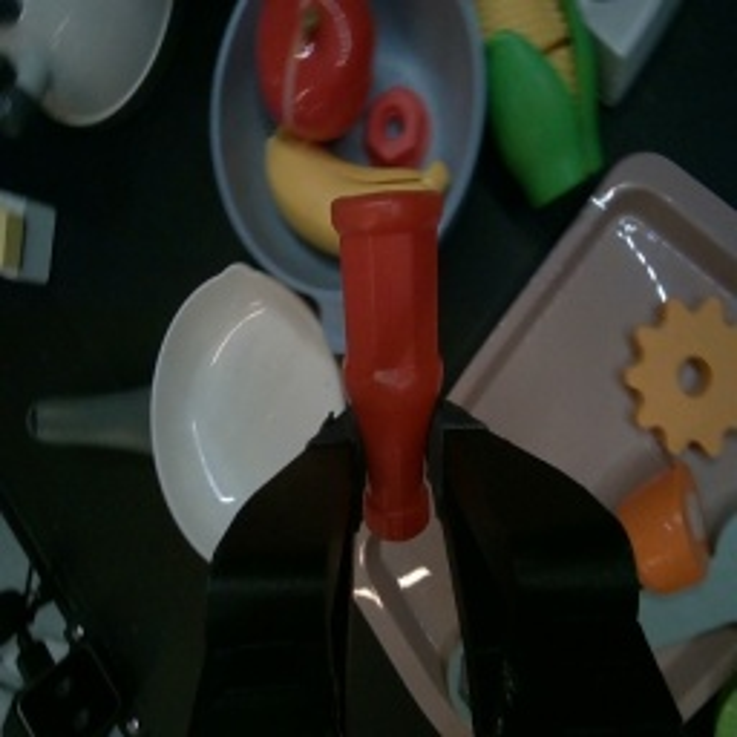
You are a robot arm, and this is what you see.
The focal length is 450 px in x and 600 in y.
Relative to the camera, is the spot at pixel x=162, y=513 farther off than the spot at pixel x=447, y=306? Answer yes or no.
yes
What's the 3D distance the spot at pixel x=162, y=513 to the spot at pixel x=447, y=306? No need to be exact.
22 centimeters
